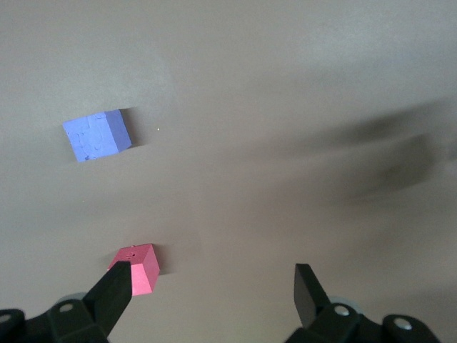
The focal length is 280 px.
(1) The purple cube at pixel <96, 135>: left or right of the hand?
Solution: left
(2) Which way, and how far, should the hand shift sideways to be centered on the pinkish-red cube at pixel <139, 266> (inches)?
Solution: left by 5.4 in
(3) Looking at this wrist-camera photo, should the end effector go up or down to be pointed right at the purple cube at pixel <96, 135>?
Solution: up
